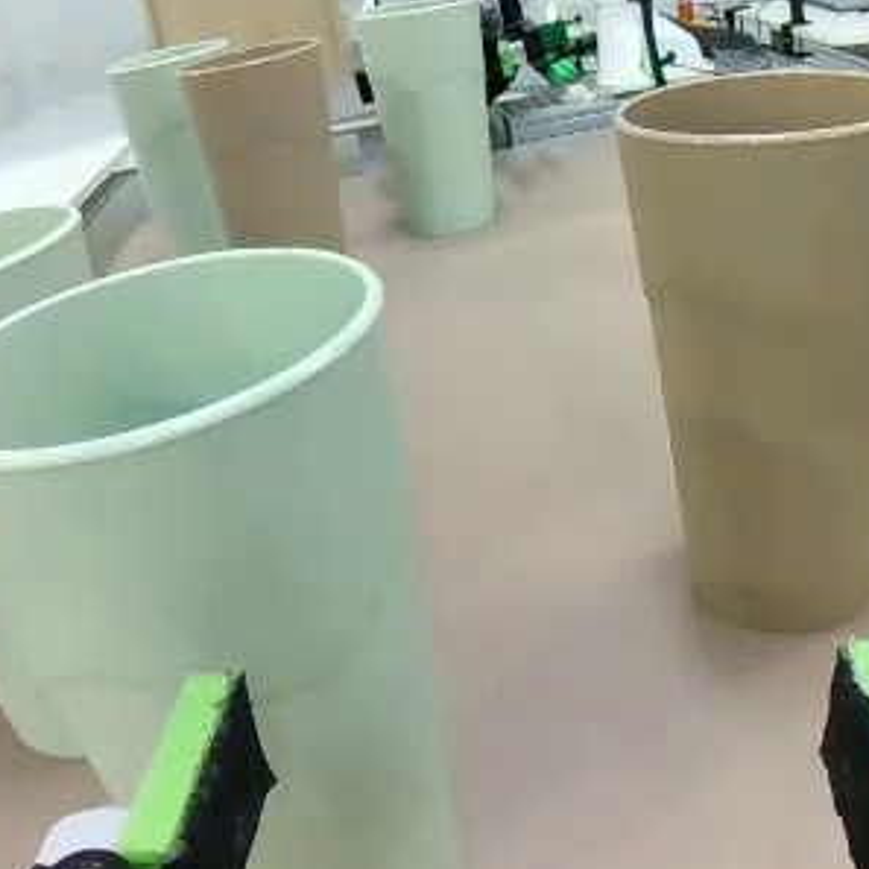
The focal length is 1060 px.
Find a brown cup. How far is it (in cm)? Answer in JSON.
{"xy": [773, 185], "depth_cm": 24.3}
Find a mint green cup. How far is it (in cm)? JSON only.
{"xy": [171, 437], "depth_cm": 14.4}
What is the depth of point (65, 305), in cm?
21.4
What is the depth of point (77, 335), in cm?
21.5
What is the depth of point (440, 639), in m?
0.347
